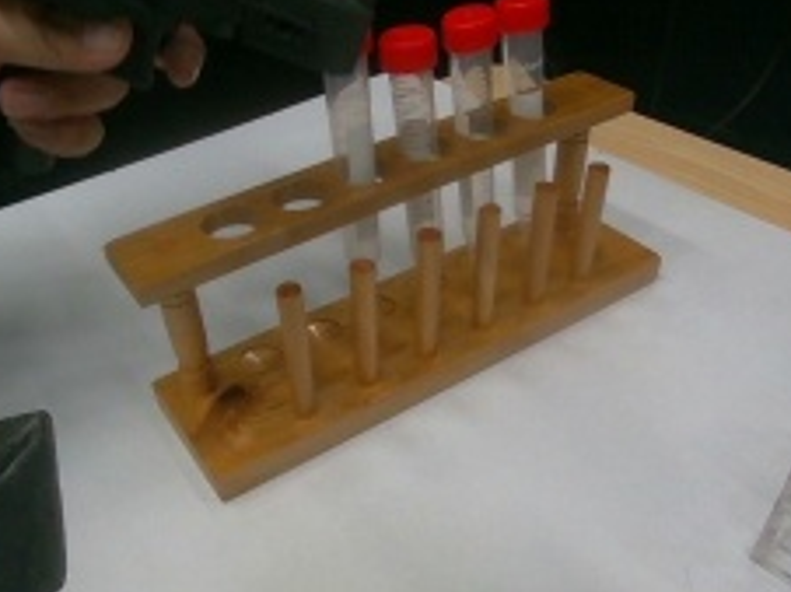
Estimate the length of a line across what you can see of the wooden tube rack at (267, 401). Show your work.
True size: about 19.4 cm
Opposite edges: (179, 365), (603, 200)
Apparent size = sqrt((603 - 179)^2 + (365 - 200)^2) = 455 px
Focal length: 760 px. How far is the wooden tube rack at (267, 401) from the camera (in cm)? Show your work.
Depth = focal length * true size / apparent size = 760 * 19.4 / 455 = 32.4 cm
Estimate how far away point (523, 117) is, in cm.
33.0
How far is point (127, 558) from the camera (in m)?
0.279
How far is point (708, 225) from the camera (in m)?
0.411
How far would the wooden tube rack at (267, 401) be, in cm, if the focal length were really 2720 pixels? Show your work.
Depth = focal length * true size / apparent size = 2720 * 19.4 / 455 = 116.0 cm
